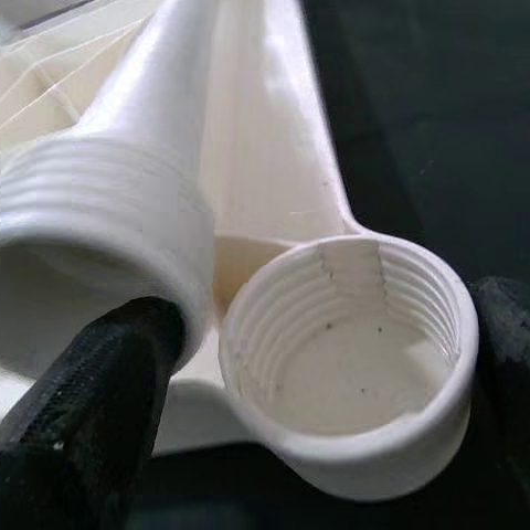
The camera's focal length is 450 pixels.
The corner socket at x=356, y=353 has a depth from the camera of 12.3 centimeters.
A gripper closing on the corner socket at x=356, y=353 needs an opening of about 4.8 centimeters.
